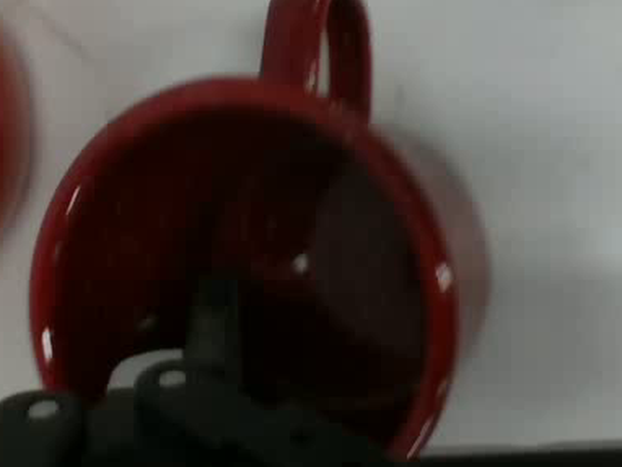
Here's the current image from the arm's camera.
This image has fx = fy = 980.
Quick one: depth of point (388, 186)?
(A) 0.191 m
(B) 0.752 m
(C) 0.379 m
-> A
Depth to point (181, 103), please.
(A) 0.095 m
(B) 0.197 m
-> B
Pick the farther one: point (458, 74) or point (313, 440).
(A) point (313, 440)
(B) point (458, 74)
-> B
Which one is closer to the lens, point (36, 51) or point (585, 65), in this image?
(A) point (36, 51)
(B) point (585, 65)
-> B
Looking at this photo, what's the depth of point (70, 244)?
(A) 0.102 m
(B) 0.219 m
(C) 0.048 m
-> B
Compute the norm of the vector from point (70, 244) to point (388, 186).
(A) 0.075 m
(B) 0.150 m
(C) 0.212 m
(D) 0.106 m
-> A
If you stretched a string from point (458, 74) straight to point (36, 51), how long would it be?
(A) 0.068 m
(B) 0.254 m
(C) 0.132 m
-> C
